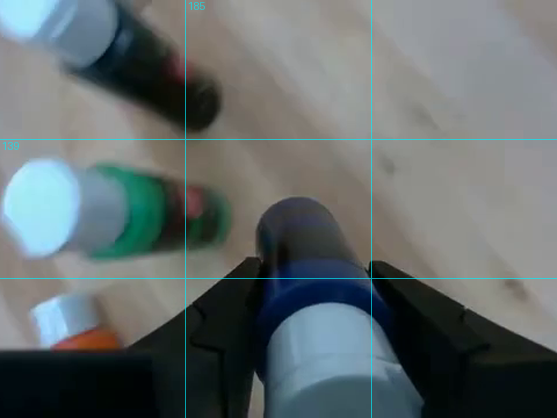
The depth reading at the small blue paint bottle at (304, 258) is 8.7 centimeters.
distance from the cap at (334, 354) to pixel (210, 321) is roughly 2.3 centimeters
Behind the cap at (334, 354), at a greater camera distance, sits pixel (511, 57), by 10.5 centimeters.
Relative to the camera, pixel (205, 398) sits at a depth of 5.3 centimeters.
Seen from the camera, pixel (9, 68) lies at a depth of 24.6 centimeters.
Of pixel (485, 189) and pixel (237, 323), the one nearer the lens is pixel (237, 323).
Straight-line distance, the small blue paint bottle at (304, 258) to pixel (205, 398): 4.0 centimeters.
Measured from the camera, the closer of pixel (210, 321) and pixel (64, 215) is pixel (210, 321).
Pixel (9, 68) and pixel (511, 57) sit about 29.1 centimeters from each other.
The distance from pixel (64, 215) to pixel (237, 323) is 6.5 centimeters.
